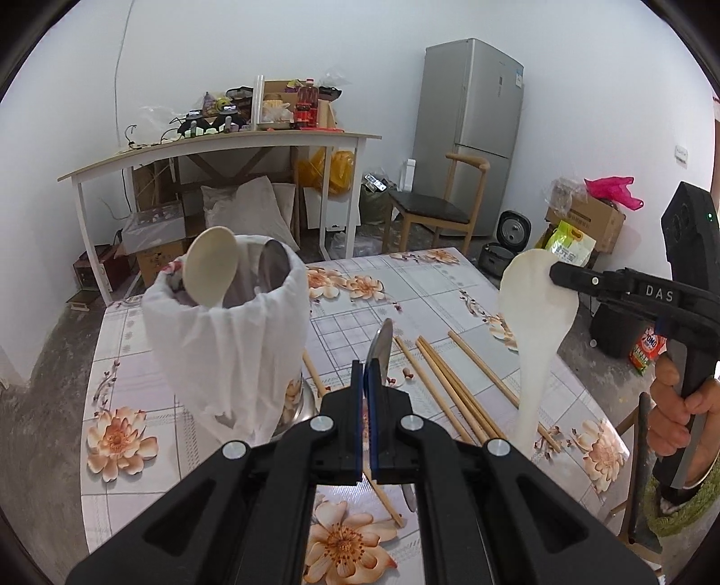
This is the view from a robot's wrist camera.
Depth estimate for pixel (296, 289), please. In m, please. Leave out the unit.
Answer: 0.170
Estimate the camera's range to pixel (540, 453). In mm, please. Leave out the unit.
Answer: 232
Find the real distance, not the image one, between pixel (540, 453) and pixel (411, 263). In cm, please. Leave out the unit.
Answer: 43.0
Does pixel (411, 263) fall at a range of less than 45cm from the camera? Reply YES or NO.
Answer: NO
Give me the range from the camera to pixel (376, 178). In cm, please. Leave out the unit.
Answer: 194.1
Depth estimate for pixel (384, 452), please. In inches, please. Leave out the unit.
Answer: 2.8
